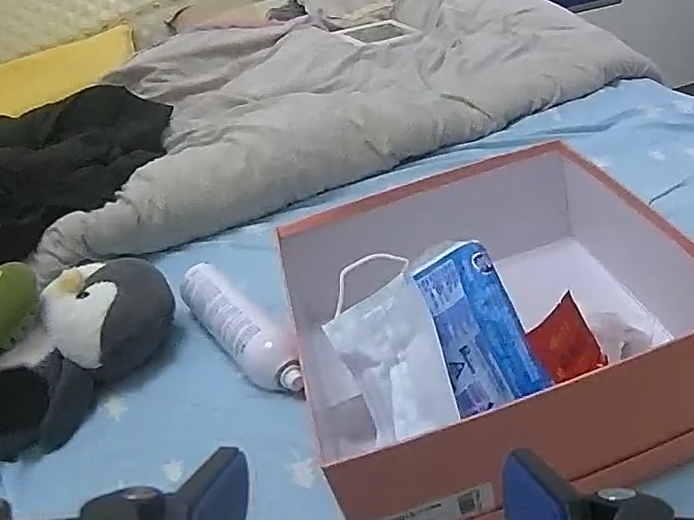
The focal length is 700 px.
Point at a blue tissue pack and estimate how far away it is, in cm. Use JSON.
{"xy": [492, 365], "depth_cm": 50.5}
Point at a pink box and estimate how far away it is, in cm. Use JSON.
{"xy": [555, 224], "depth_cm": 74.1}
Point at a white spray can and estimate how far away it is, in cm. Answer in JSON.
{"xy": [260, 348], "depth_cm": 65.1}
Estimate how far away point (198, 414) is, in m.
0.661
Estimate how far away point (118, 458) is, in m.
0.631
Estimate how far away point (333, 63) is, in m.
1.197
